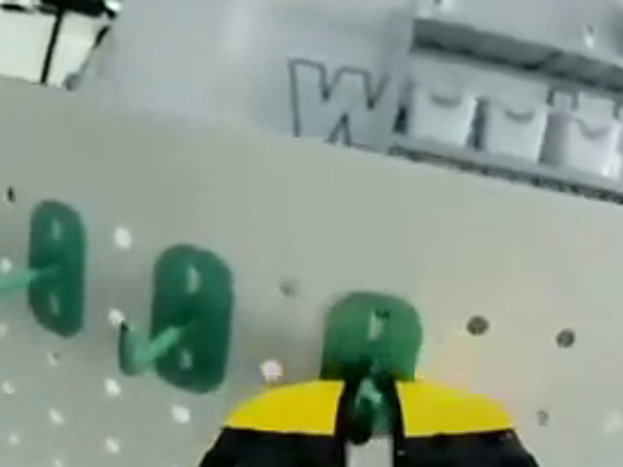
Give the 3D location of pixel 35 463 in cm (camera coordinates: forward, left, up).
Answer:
(16.5, 11.7, -10.1)

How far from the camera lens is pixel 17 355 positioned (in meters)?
0.157

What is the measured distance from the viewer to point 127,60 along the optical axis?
2454 millimetres

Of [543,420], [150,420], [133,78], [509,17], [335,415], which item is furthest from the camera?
[133,78]

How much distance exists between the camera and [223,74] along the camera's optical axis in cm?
245.9

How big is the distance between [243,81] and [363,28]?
0.714m

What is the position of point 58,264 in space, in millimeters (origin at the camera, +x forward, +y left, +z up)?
(144, 83, -13)

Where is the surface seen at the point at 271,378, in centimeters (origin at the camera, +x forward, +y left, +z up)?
(13.6, 1.2, -4.2)

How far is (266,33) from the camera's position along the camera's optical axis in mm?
2515

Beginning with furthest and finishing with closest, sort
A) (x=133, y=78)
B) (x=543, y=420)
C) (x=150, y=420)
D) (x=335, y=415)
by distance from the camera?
(x=133, y=78)
(x=150, y=420)
(x=543, y=420)
(x=335, y=415)

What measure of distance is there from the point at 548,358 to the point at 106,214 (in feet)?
0.440

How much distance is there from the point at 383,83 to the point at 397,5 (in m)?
0.448

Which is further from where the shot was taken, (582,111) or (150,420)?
(582,111)

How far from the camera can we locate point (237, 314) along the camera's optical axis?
0.135m

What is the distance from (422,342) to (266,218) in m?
0.053

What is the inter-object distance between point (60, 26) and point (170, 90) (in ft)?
5.581

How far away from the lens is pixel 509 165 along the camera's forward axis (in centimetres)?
189.6

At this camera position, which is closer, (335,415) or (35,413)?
(335,415)

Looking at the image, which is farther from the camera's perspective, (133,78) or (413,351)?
(133,78)

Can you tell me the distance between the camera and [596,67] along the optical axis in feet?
6.243

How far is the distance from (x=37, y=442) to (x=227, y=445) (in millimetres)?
135

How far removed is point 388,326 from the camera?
0.413 feet

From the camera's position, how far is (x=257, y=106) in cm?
257.2
